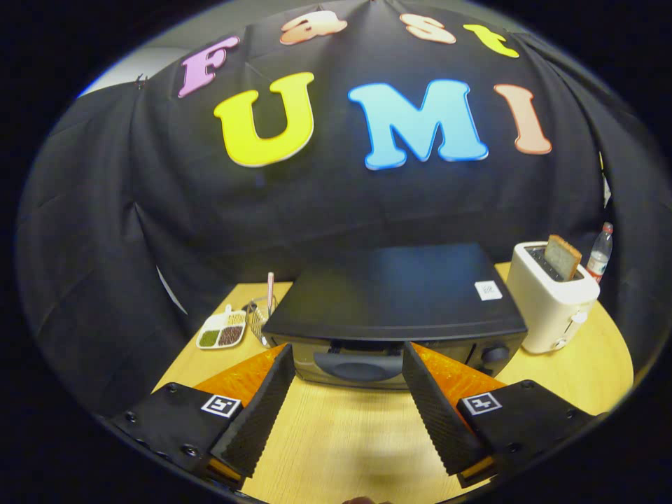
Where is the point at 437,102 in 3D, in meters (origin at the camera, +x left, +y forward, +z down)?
(-0.286, 0.468, -0.513)

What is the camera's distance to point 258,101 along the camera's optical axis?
50.6 cm

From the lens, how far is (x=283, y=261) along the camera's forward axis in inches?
27.98

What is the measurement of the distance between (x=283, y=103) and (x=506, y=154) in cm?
71.5

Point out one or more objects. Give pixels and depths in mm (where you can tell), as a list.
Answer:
- round wooden table (346,434)
- glass container (262,315)
- plastic bottle (600,252)
- black toaster oven (396,297): 273 mm
- white pop-up toaster (549,301)

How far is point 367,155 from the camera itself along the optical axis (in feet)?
1.864

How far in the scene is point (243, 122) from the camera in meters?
0.533

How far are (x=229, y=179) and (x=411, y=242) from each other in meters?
0.604

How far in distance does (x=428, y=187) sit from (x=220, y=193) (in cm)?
62.9

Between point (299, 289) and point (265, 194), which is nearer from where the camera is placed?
point (299, 289)

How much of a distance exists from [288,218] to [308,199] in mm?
89

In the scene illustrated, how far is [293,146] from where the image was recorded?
56.4cm

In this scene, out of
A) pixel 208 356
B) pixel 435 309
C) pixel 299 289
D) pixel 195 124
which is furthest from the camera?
pixel 195 124

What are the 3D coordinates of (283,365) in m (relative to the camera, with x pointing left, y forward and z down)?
(0.033, 0.119, 0.079)

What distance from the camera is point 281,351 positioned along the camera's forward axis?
130mm

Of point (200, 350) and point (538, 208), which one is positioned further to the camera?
point (538, 208)

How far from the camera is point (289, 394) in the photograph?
305mm

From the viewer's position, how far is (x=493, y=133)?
1.561ft
